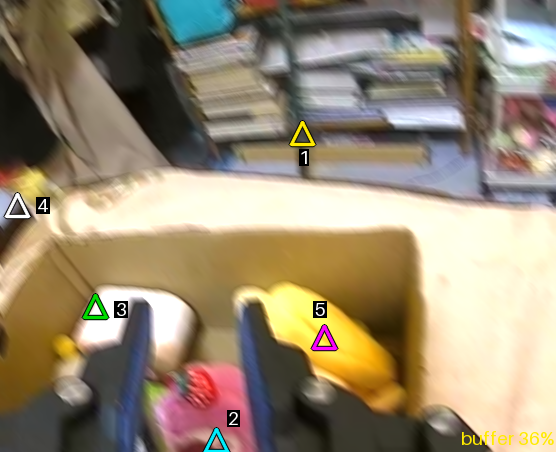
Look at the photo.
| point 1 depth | 86.5 cm |
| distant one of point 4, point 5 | point 4 |
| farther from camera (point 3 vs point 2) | point 3 |
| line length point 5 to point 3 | 17.9 cm |
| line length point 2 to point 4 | 128.4 cm |
